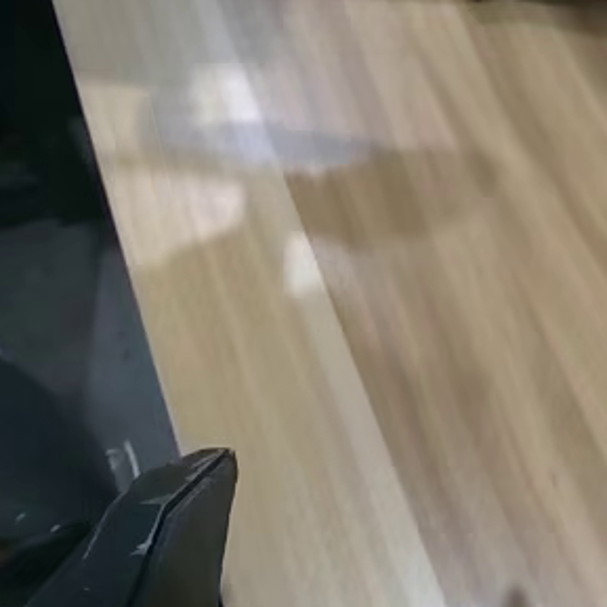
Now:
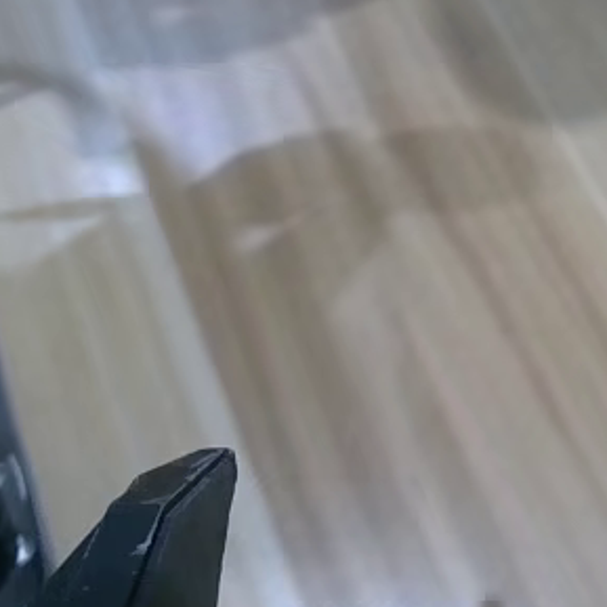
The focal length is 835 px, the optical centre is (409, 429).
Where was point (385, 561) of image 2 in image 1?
[523, 555]
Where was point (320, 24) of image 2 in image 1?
[451, 22]
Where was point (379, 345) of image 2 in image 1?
[514, 341]
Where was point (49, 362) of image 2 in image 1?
[199, 354]
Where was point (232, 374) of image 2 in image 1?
[372, 368]
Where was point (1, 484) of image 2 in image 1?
[114, 468]
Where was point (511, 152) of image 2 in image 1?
out of view
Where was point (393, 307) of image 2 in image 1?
[528, 304]
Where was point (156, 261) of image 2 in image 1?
[297, 257]
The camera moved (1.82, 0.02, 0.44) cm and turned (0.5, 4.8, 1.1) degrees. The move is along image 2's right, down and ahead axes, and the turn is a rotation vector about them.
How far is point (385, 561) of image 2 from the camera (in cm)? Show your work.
Same point in image 1: (523, 555)
Lens distortion: small
Without the rotation = (523, 555) rotated by (-0.5, -4.8, -1.1) degrees = (455, 560)
Parallax in x = 455 - 385 = 70 px
Pixels from centre = 455 - 409 = 46 px
Depth = (focal length * move right - pixels from centre * move ahead) / parallax = (835 * 1.82 - 46 * 0.44) / 70 = (1519.7 - 20.24) / 70 = 1499.46 / 70 = 21.4 cm
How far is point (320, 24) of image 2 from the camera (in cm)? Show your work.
Same point in image 1: (451, 22)
Lens distortion: small
Without the rotation = (451, 22) rotated by (-0.5, -4.8, -1.1) degrees = (373, 31)
Parallax in x = 373 - 320 = 53 px
Pixels from centre = 373 - 409 = -36 px
Depth = (focal length * move right - pixels from centre * move ahead) / parallax = (835 * 1.82 - (-36) * 0.44) / 53 = (1519.7 - (-15.84)) / 53 = 1535.54 / 53 = 29.0 cm
